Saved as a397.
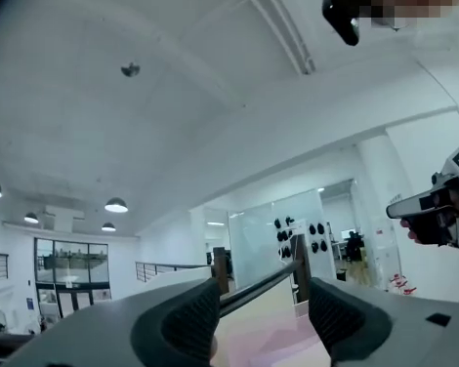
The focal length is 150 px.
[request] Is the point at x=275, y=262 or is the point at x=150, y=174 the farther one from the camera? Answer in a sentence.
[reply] I think the point at x=150, y=174.
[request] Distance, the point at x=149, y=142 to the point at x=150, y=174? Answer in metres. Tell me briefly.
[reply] Around 1.22 m.
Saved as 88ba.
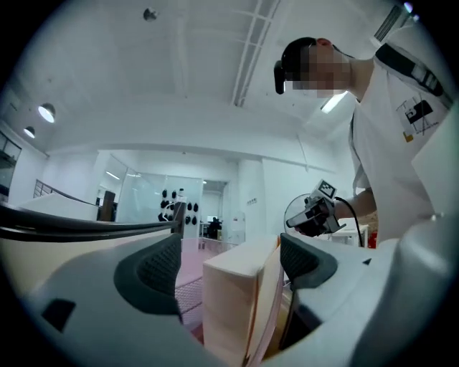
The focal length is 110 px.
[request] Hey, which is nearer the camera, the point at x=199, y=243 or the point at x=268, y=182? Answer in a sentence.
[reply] The point at x=199, y=243 is in front.
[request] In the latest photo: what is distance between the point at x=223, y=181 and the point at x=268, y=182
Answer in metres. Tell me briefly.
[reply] Looks like 2.07 m.
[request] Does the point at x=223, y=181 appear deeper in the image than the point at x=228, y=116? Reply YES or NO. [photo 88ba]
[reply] YES
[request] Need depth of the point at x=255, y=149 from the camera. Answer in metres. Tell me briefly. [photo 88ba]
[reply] Maybe 1.80 m.
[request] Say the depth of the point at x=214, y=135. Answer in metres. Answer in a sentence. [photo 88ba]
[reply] The point at x=214, y=135 sits about 1.74 m away.
